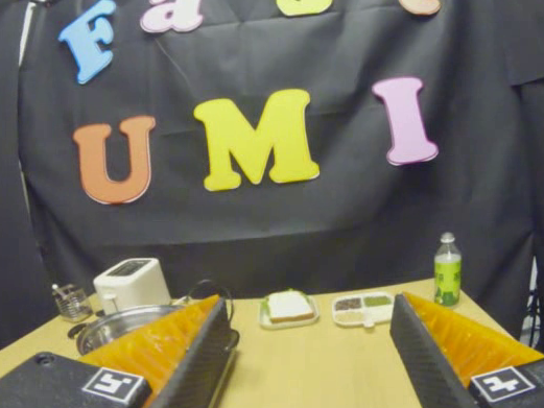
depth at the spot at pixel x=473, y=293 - 0.965 meters
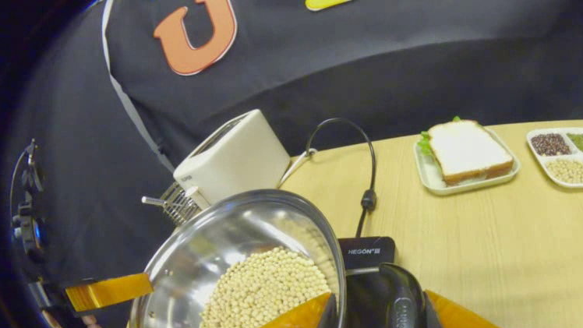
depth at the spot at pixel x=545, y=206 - 0.181 meters
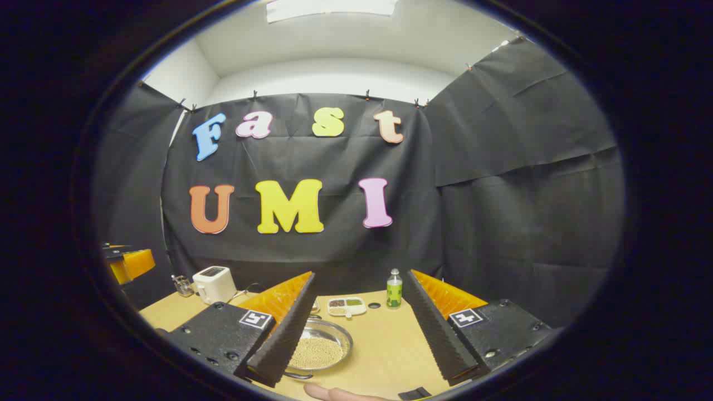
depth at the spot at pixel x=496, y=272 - 0.570 meters
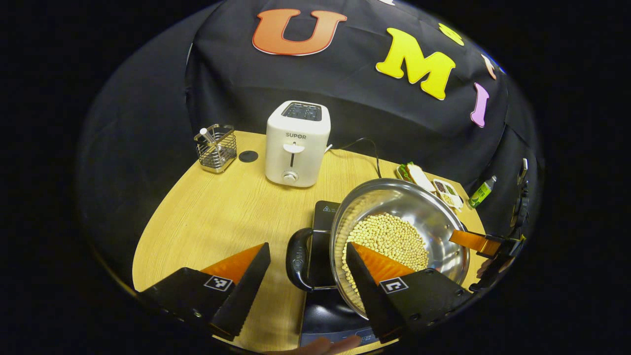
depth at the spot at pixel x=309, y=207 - 0.302 meters
